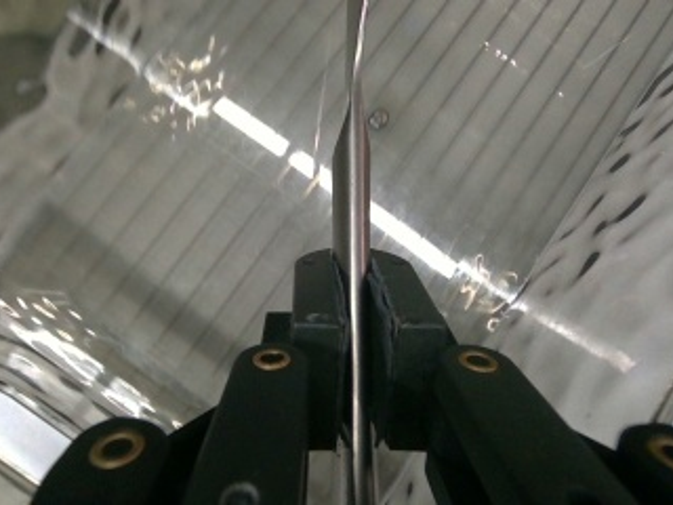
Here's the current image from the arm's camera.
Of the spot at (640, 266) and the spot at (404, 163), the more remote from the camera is the spot at (404, 163).
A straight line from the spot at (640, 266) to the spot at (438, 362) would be 8cm long.
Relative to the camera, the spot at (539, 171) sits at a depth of 17cm.
